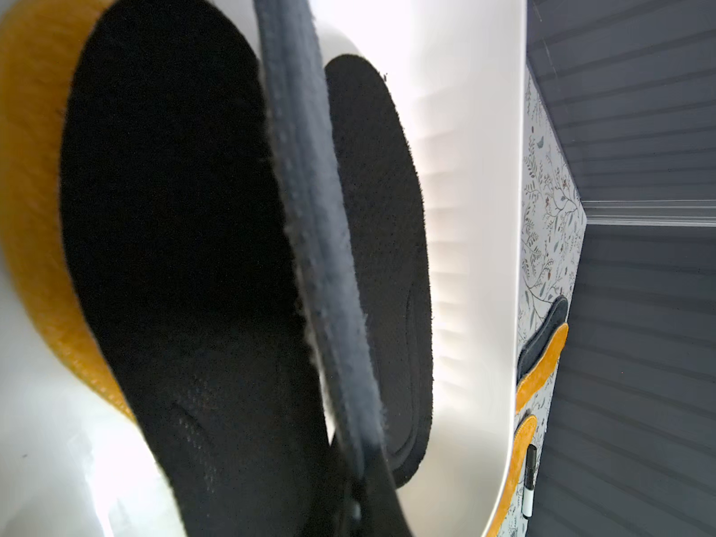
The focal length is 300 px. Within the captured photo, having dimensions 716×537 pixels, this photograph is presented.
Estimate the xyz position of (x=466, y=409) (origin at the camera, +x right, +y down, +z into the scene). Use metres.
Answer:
(0.087, 0.105, 0.242)

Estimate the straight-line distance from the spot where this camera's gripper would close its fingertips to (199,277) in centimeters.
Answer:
7.0

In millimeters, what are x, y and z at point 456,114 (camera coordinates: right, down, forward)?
(59, -88, 184)

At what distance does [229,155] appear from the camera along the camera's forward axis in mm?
102

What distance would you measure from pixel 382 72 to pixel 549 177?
15.06 inches

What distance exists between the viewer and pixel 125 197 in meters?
0.084

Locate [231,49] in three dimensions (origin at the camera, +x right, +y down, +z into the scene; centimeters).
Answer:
(-4.2, -6.8, 9.9)

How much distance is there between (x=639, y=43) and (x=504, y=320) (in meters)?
0.366

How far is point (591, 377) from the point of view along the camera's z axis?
646mm

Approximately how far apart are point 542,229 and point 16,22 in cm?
52.9

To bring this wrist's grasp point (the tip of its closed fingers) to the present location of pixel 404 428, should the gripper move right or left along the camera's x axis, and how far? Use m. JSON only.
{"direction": "right", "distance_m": 0.032}

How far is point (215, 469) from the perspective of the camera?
0.358 ft

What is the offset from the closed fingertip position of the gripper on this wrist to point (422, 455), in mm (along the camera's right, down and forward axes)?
(47, 72, 117)

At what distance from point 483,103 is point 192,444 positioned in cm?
20.6

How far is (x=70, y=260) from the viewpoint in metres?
0.079

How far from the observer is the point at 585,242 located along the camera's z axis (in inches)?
27.93

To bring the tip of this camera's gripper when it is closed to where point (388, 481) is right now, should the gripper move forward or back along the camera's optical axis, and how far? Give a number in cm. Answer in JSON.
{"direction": "back", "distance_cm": 2.5}

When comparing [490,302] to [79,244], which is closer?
[79,244]

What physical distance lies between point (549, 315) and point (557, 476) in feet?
1.175

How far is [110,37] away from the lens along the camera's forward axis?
79 mm

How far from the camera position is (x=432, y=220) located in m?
0.214

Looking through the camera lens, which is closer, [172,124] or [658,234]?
[172,124]

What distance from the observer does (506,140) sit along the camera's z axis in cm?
17.2

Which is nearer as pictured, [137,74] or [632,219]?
[137,74]

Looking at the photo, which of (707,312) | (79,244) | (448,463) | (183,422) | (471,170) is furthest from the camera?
(707,312)

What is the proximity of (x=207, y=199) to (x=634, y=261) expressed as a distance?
2.739ft

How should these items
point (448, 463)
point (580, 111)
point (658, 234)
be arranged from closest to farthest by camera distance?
point (448, 463) < point (580, 111) < point (658, 234)
